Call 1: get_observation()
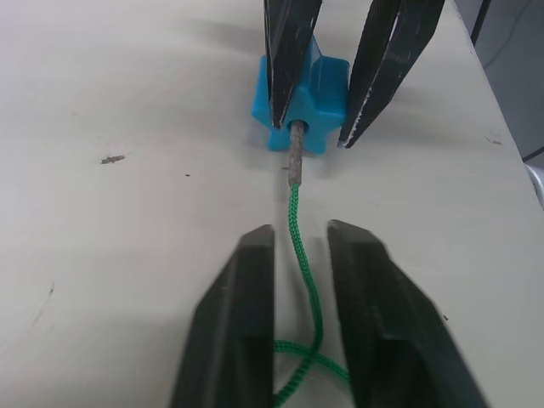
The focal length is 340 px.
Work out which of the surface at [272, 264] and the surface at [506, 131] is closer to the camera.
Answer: Of the surface at [272, 264] and the surface at [506, 131], the shallower in depth is the surface at [272, 264].
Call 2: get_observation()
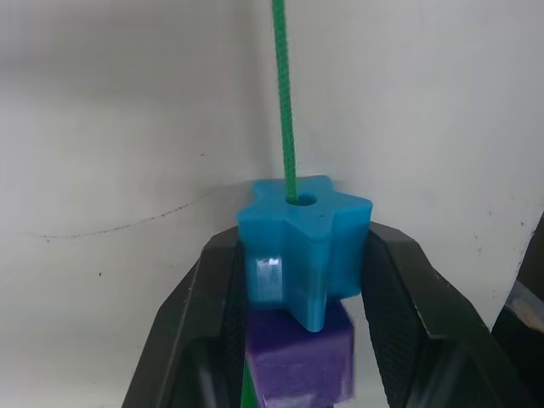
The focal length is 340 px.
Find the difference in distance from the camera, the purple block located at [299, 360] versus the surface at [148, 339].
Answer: Behind the surface at [148, 339], at a greater camera distance, sits the purple block located at [299, 360], by 0.026m.
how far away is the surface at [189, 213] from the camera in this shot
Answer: The z-distance from the camera to the surface at [189, 213] is 0.103m.
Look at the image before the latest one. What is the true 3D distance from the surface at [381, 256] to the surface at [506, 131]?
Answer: Straight-line distance, the surface at [381, 256] to the surface at [506, 131]: 0.122m.
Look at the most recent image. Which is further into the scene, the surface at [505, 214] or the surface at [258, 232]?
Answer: Between the surface at [505, 214] and the surface at [258, 232], the greater distance from the camera belongs to the surface at [505, 214].
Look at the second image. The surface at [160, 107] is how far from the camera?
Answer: Along the camera's viewing axis, the surface at [160, 107] is 0.089m out.
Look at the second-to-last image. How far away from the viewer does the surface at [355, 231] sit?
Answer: From the look of it, the surface at [355, 231] is 0.087m from the camera.
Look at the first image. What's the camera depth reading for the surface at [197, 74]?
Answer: The surface at [197, 74] has a depth from the camera of 0.142m.
